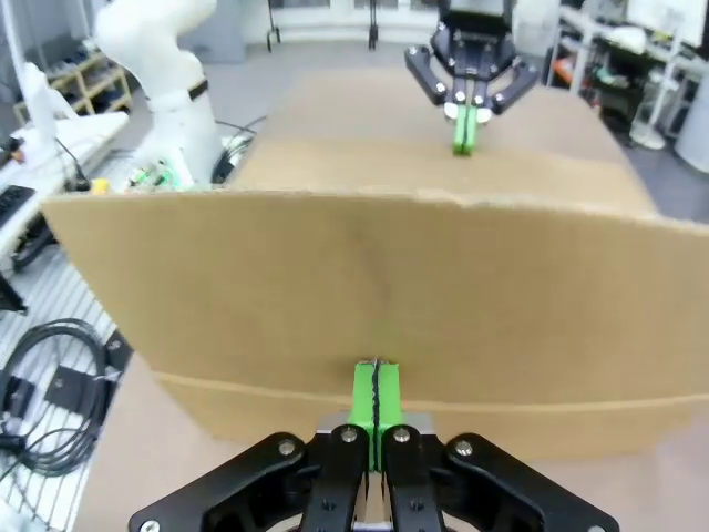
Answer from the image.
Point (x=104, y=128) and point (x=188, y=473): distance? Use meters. approximately 0.927 metres
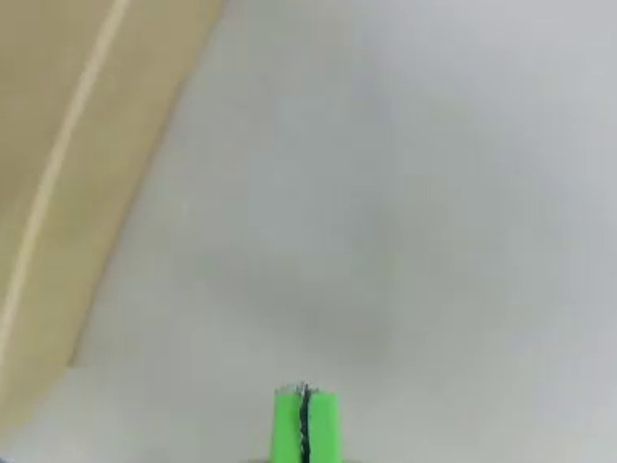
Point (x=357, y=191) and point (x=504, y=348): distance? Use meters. approximately 0.109 metres
